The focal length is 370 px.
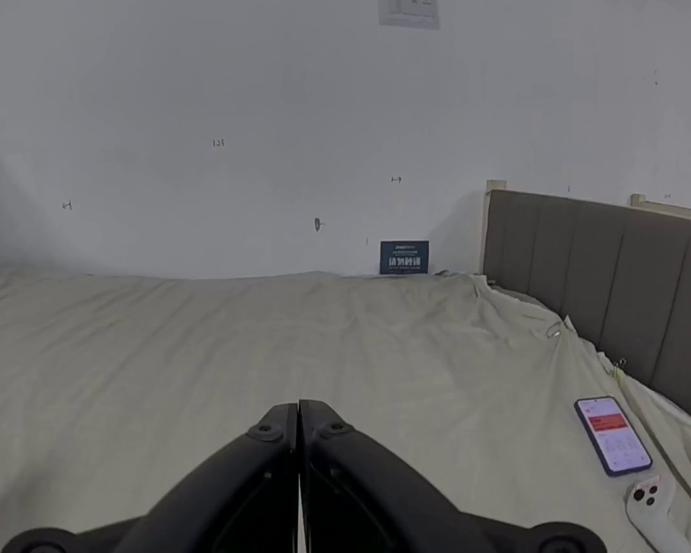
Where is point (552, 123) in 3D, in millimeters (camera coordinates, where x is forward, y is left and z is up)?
(1208, -821, 572)

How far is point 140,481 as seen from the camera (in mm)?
353

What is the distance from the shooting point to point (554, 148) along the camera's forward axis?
48.66 inches

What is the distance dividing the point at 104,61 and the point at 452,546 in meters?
1.54

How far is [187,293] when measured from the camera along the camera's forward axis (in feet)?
3.28

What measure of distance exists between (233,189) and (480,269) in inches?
36.51

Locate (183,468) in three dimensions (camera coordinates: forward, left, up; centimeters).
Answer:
(38.7, 19.3, -24.4)

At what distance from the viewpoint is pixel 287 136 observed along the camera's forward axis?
45.09 inches

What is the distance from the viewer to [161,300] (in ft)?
3.02

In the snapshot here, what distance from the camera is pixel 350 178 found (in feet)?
3.95

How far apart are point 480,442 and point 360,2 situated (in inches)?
51.52

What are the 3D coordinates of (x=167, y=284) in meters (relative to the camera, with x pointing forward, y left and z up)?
(1.061, 0.556, -0.033)

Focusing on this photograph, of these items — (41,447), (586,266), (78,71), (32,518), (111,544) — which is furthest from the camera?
(78,71)

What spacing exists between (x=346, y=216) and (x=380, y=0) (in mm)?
791

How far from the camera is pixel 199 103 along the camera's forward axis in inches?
42.63

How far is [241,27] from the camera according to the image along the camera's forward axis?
1.02 m

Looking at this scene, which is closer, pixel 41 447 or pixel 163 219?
pixel 41 447

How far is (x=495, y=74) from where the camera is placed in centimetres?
114.3

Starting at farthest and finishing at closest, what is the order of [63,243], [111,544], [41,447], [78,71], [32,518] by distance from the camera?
[63,243] → [78,71] → [41,447] → [32,518] → [111,544]

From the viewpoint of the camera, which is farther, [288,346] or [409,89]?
[409,89]

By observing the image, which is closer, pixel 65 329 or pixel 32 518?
pixel 32 518

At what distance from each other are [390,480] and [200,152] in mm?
1259

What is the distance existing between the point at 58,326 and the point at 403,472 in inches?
36.57
